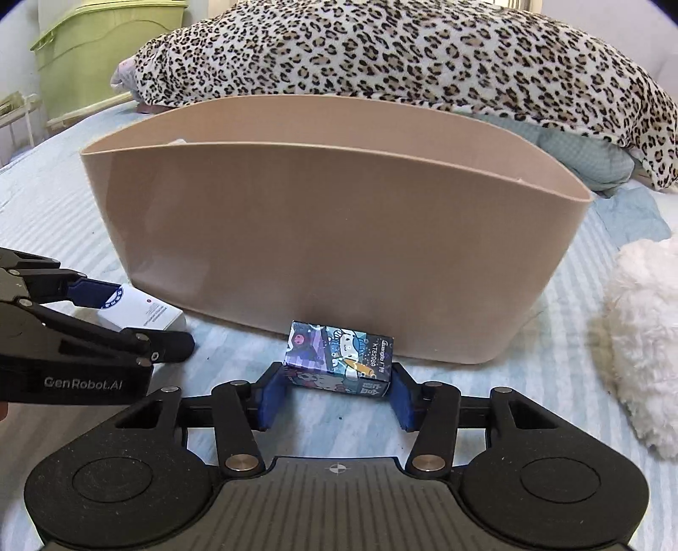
| the spot at pixel (497, 145) vs the spot at pixel (428, 277) nearer | The spot at pixel (428, 277) |
| lens-to-spot at pixel (186, 200) distance | 0.123 meters |
| the spot at pixel (223, 317) observed depth | 0.180 meters |
| more distant: the spot at pixel (251, 449) or the spot at pixel (370, 33) | The spot at pixel (370, 33) |
| estimated 3D distance, the spot at pixel (356, 134) to the spot at pixel (370, 33) | 0.383 meters |
| the spot at pixel (356, 134) z distance from camera | 0.270 meters |
